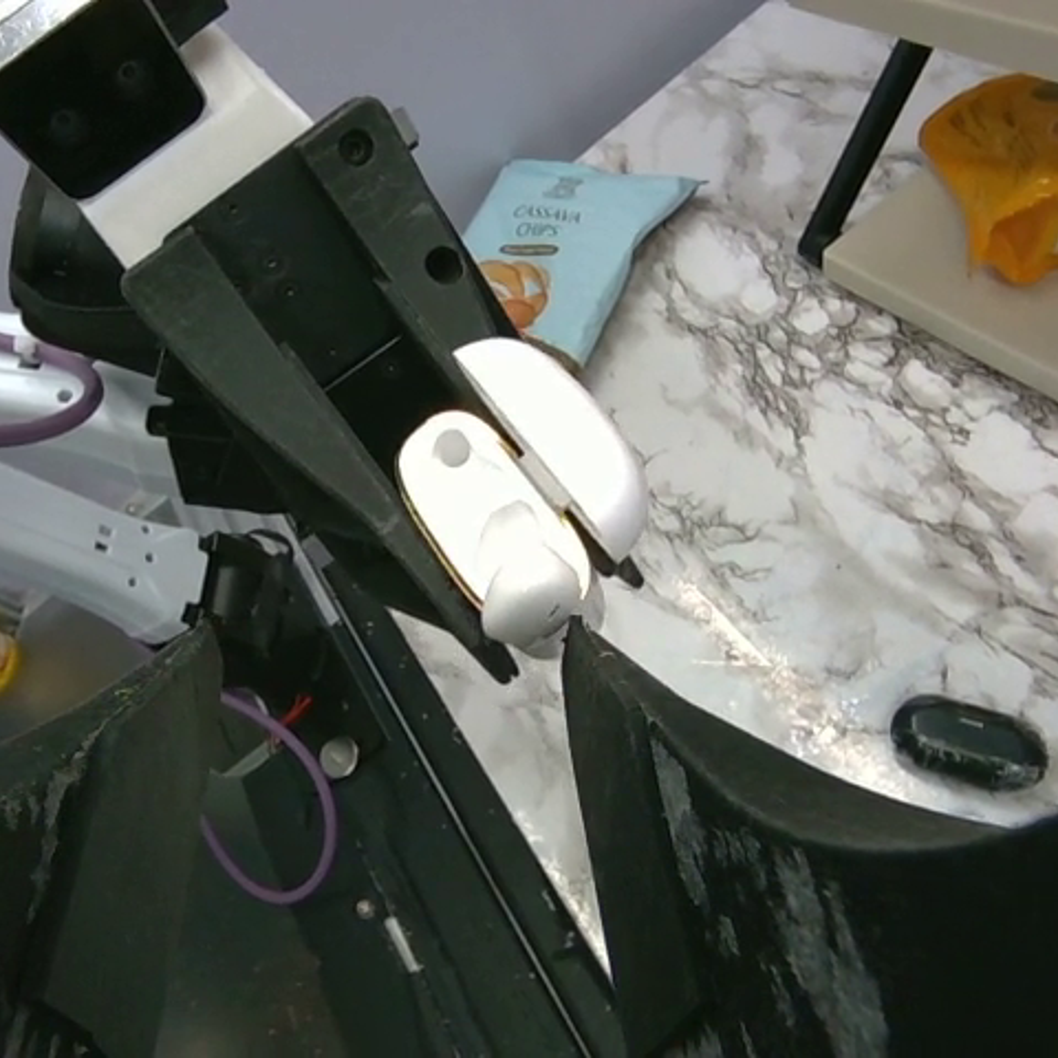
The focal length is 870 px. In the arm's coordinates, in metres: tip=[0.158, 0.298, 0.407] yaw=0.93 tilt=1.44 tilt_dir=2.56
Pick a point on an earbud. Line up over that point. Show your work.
Earbud: pixel (534, 591)
Spot straight below the gripper: (745, 927)
Gap right in the image ≈ 0.027 m (measured in the arm's xy plane; from this camera angle, the point appears left of the landing spot)
Gap up in the image ≈ 0.005 m
Image right, in the arm's axes = (cos(yaw), sin(yaw)) = (cos(0.93), sin(0.93)) = (0.598, 0.802)
Image up, in the arm's axes = (-sin(yaw), cos(yaw)) = (-0.802, 0.598)
Move = gap right × image right + gap up × image up = 0.027 × (0.598, 0.802) + 0.005 × (-0.802, 0.598) = (0.012, 0.025) m
Goal = tip + move = (0.158, 0.298) + (0.012, 0.025) = (0.170, 0.323) m
Length of the move = √(0.012² + 0.025²) = 0.028 m
Already lined up (within 0.02 m)? 0.028 ≥ 0.02, so no
